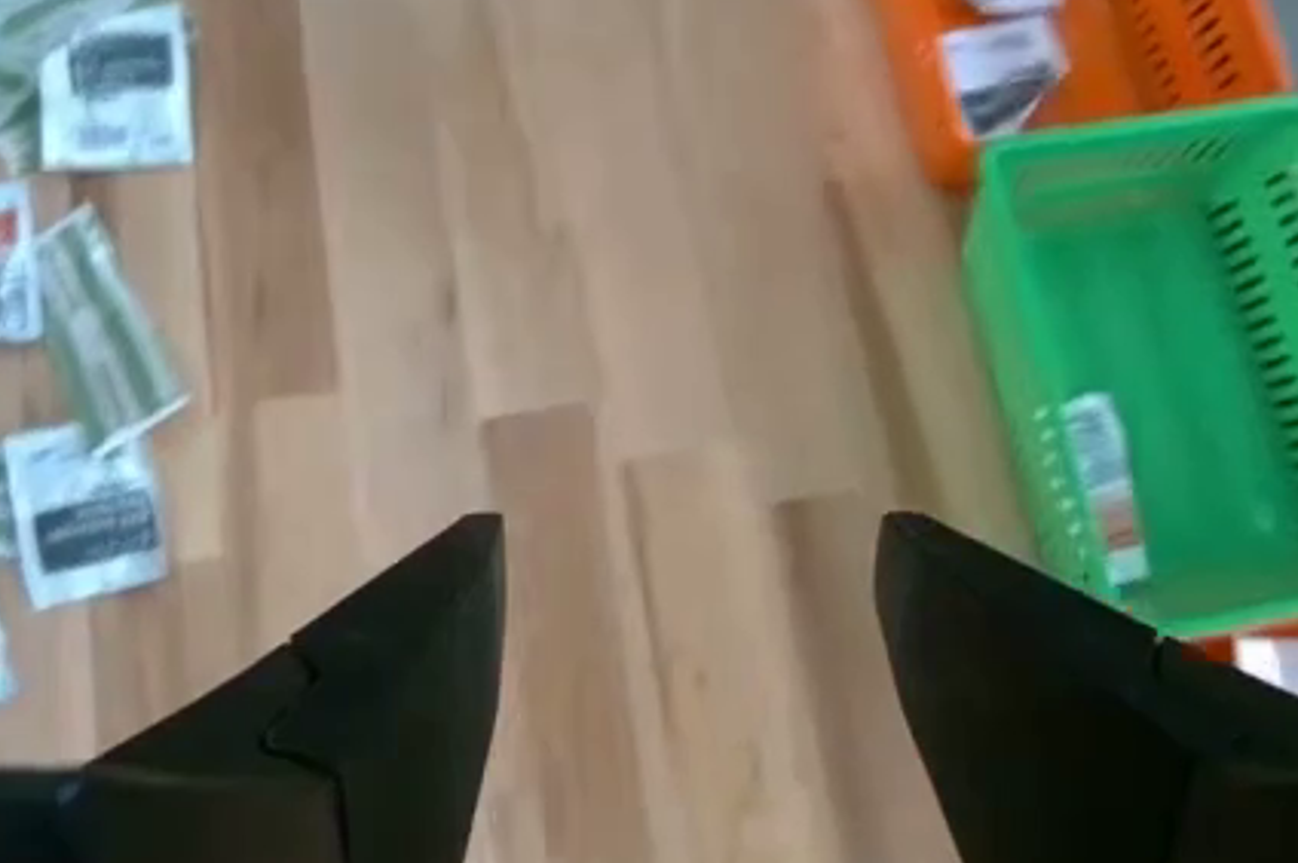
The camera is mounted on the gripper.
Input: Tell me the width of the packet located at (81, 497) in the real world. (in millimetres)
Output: 44 millimetres.
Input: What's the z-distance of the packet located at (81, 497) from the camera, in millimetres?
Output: 319 millimetres.
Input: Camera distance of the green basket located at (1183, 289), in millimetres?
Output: 349 millimetres.
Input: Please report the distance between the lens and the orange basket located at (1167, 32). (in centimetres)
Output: 35.0 centimetres.
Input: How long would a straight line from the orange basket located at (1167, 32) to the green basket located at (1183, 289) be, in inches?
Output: 3.6 inches.
